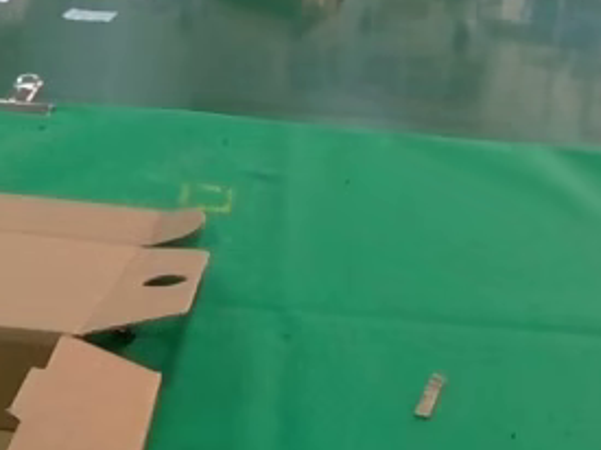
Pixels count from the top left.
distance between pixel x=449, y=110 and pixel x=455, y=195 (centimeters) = 213.4
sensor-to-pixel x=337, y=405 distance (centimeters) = 45.4
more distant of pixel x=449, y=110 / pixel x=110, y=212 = pixel x=449, y=110
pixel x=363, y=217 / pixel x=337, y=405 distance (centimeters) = 19.2
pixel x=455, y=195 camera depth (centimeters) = 65.7
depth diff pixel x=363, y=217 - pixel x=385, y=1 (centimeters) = -299.7
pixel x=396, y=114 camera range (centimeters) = 268.7
